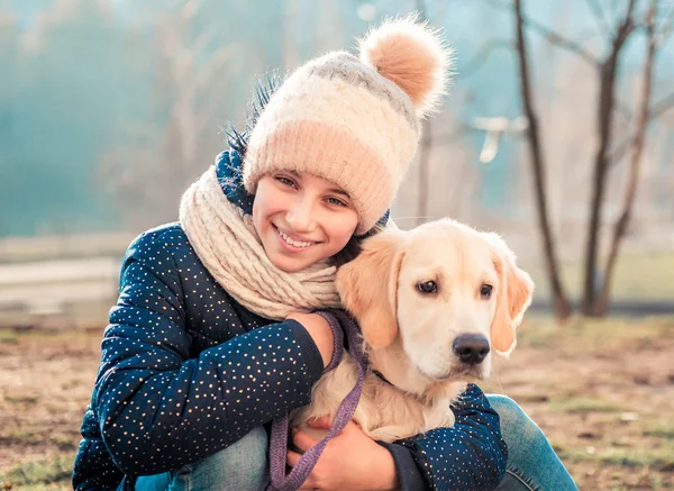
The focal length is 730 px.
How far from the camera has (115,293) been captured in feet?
39.0

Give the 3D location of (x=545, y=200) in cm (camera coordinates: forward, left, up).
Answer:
(911, -259, 56)

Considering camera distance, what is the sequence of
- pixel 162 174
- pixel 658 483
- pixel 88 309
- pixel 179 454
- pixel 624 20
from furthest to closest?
1. pixel 162 174
2. pixel 88 309
3. pixel 624 20
4. pixel 658 483
5. pixel 179 454

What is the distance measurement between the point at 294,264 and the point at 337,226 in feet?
0.54

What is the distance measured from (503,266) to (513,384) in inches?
130

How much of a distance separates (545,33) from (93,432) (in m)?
8.10

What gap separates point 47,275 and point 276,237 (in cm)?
1394

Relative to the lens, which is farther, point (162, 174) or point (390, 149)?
point (162, 174)

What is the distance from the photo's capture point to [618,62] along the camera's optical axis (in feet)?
29.3

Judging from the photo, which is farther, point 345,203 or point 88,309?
point 88,309

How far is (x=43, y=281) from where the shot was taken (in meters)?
13.9

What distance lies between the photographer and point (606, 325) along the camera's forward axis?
825 cm

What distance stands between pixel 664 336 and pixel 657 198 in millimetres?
34082

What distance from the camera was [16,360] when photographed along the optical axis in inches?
178

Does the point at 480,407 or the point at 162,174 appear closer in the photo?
the point at 480,407

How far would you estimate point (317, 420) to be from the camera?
207cm

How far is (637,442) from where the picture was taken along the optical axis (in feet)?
12.9

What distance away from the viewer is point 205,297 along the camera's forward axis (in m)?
2.04

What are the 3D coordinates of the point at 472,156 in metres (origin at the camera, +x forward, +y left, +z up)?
(35.22, -6.51, 4.26)

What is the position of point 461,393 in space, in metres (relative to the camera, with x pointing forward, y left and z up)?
(2.29, -0.39, -0.46)

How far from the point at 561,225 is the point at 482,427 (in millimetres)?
33828

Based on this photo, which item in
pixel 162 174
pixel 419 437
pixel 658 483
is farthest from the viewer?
pixel 162 174

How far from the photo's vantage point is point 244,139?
7.59ft
